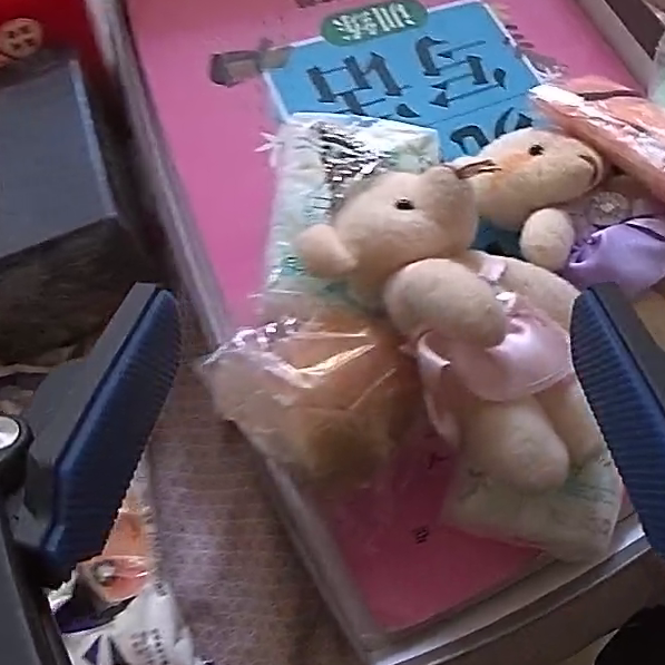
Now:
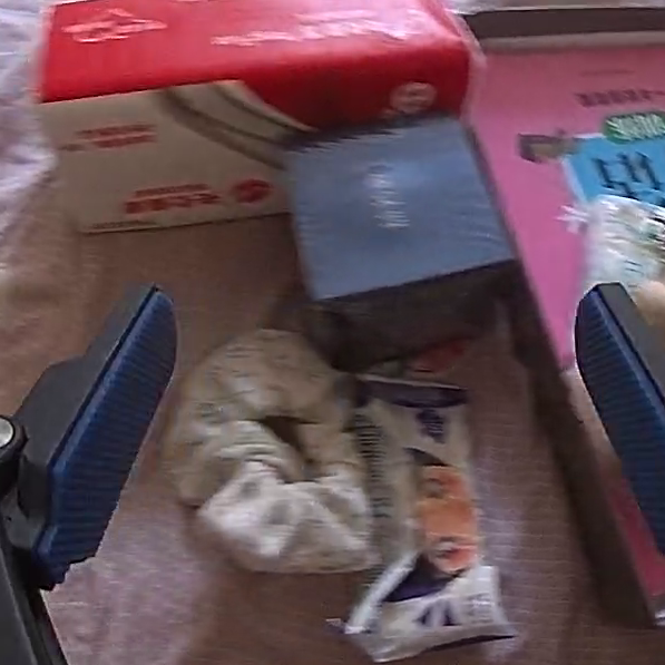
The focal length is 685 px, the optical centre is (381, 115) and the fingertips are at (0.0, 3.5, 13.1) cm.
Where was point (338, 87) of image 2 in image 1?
out of view
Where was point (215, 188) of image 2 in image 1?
out of view
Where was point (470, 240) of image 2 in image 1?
[64, 199]
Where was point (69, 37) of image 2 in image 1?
out of view
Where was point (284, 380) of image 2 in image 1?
out of view
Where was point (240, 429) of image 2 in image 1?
out of view
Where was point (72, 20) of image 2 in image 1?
out of view
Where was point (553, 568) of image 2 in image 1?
[270, 592]
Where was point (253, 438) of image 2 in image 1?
out of view
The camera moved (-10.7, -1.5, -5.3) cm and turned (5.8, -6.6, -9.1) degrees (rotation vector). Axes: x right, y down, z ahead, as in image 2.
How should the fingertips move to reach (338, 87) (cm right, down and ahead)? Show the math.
Same point in image 1: out of view, so can't triangulate
Depth ≈ 26.6 cm
Right of the camera = (x - centre x) * depth / focal length = (338 - 381) * 26.6 / 685 = -1.7 cm
Down from the camera = (y - centre y) * depth / focal length = (87 - 115) * 26.6 / 685 = -1.1 cm
From the fingertips = (right, down, depth) - fingertips = (-1.7, -1.1, 26.6) - (0.0, 3.5, 13.1) = (-1.7, -4.6, 13.5) cm
Between the fingers? no
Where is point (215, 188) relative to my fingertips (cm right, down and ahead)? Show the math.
Same point in image 1: out of view, so can't triangulate
Depth ≈ 28.1 cm
Right of the camera ≈ -7.0 cm
Down from the camera ≈ 3.1 cm
From the fingertips = (right, down, depth) - fingertips = (-7.0, 3.1, 28.1) - (0.0, 3.5, 13.1) = (-7.0, -0.4, 15.0) cm
Between the fingers? no
